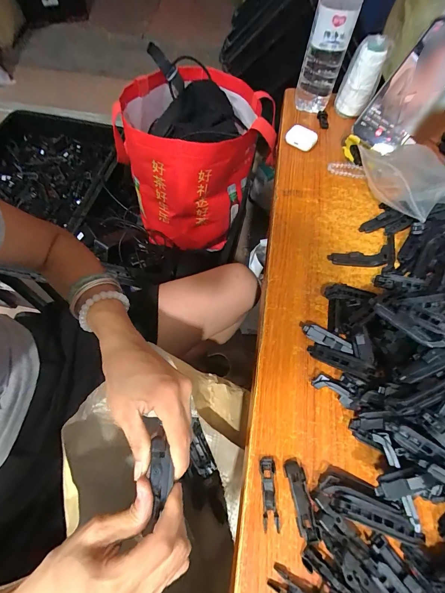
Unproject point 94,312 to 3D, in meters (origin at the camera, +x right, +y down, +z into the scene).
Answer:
(-0.128, 0.016, 0.293)

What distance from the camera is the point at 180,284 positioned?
45.6cm

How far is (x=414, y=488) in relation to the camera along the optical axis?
0.772ft

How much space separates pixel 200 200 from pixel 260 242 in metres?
0.215

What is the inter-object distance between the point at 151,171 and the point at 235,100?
27.0cm

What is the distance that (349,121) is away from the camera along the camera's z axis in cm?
54.6

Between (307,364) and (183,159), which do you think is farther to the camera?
(183,159)

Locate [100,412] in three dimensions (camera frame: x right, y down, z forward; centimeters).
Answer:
(-16.1, 15.3, 38.8)

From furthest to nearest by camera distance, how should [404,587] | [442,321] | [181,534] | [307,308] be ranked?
[307,308] → [442,321] → [404,587] → [181,534]

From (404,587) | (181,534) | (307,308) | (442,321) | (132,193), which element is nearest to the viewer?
(181,534)

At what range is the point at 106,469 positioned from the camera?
39.5cm

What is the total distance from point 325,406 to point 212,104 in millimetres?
653

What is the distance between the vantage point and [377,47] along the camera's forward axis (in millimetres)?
477

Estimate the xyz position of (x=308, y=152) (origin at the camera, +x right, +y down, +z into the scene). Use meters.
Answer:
(0.147, -0.247, 0.504)

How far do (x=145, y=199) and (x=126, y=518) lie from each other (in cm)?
61.8

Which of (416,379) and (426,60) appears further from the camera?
(426,60)

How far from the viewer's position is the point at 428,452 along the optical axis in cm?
24.9

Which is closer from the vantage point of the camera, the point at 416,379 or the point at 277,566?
the point at 277,566

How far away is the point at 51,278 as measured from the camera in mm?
336

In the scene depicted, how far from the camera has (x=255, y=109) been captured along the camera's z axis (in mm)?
627

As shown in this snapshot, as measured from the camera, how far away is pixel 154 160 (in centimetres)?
55.5

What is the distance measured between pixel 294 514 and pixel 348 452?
0.255ft

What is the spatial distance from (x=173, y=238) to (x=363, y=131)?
461 millimetres
